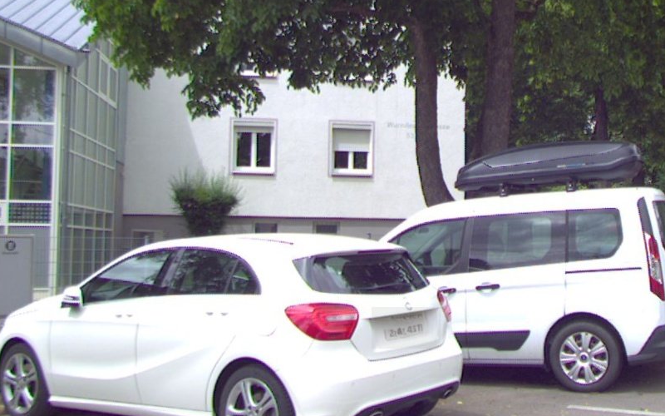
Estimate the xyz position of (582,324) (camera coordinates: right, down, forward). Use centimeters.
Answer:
(224, 100, 720)

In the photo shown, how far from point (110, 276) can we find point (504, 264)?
345 centimetres

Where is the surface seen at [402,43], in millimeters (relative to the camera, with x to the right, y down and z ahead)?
(1360, -2990, 15577)

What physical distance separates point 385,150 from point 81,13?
12.6 metres

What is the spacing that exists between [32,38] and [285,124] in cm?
782

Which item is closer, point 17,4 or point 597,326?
point 597,326

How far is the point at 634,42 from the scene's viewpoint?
15000 mm

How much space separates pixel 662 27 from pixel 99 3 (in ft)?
31.4

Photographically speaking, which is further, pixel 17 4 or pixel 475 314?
pixel 17 4

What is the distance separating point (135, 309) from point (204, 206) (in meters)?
15.8

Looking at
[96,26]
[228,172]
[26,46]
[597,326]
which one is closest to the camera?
[597,326]

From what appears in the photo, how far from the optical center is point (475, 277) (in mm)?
7730

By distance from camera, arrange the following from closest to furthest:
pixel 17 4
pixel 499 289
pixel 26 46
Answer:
1. pixel 499 289
2. pixel 26 46
3. pixel 17 4

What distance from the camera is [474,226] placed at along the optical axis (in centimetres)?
781

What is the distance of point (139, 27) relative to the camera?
451 inches

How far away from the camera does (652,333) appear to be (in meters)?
6.92

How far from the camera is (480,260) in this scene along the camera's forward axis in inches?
303

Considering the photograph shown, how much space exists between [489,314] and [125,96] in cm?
1756

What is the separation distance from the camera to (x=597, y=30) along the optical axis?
52.5 ft

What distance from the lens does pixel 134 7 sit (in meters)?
11.3

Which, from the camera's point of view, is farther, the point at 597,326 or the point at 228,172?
the point at 228,172

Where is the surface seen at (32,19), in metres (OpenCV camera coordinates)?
(-6.63, -4.06, 19.29)

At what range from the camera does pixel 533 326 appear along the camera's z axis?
741 cm
